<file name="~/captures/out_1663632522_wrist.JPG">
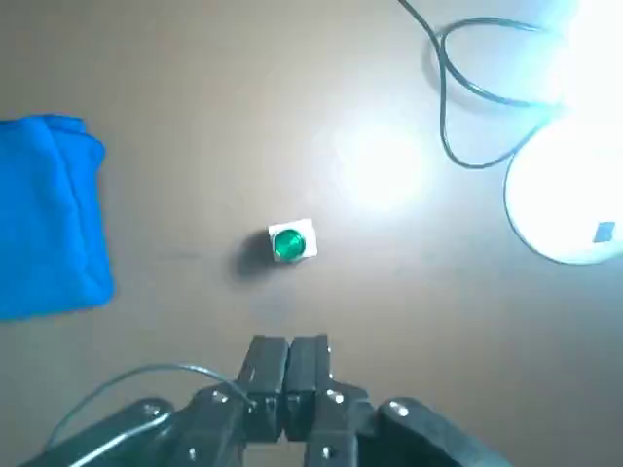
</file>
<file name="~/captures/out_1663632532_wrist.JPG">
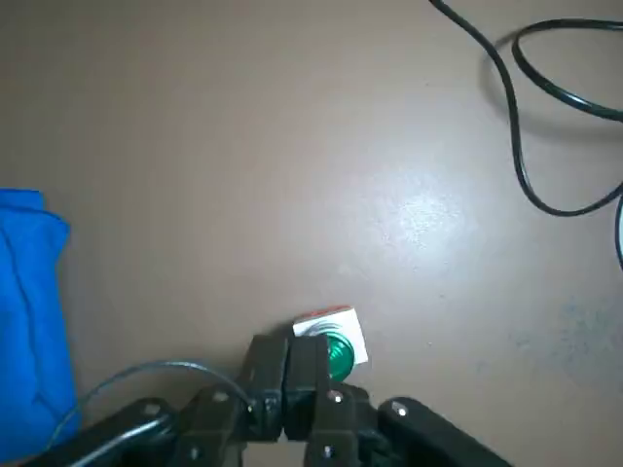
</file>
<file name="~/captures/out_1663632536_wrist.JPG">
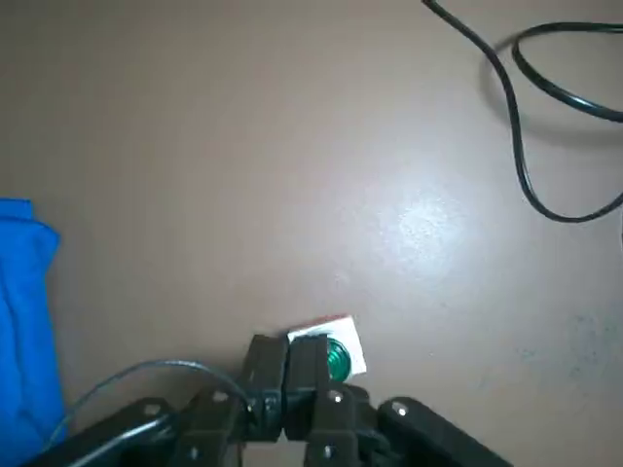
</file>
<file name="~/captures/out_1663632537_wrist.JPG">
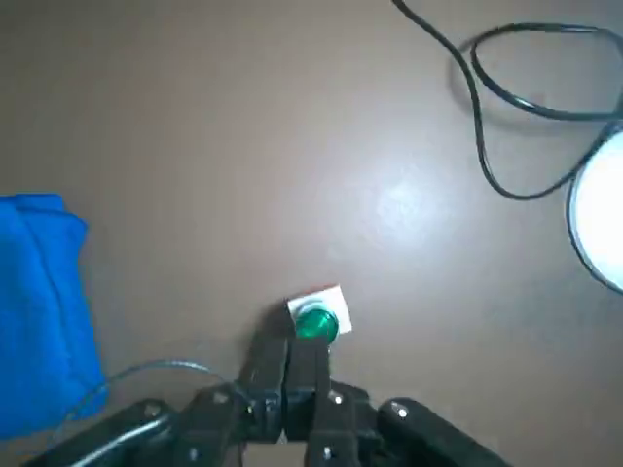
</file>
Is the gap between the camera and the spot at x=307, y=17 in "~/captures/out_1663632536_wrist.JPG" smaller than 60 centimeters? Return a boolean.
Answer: true
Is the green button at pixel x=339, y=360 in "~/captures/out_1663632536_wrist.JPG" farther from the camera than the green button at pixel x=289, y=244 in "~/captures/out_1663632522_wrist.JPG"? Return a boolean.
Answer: false
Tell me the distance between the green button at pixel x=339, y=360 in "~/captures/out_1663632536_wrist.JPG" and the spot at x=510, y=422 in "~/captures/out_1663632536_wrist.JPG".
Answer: 15 centimeters
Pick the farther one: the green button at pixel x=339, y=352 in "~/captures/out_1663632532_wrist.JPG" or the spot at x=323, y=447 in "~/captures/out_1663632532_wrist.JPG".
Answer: the green button at pixel x=339, y=352 in "~/captures/out_1663632532_wrist.JPG"
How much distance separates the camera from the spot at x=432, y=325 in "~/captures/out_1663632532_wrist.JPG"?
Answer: 25 centimeters
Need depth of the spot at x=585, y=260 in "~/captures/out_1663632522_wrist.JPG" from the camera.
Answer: 35 centimeters
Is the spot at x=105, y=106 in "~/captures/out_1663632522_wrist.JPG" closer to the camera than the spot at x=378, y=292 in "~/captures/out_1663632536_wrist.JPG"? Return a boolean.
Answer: false
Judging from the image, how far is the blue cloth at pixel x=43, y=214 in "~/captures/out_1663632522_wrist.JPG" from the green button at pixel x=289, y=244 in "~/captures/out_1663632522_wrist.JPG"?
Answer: 23 centimeters
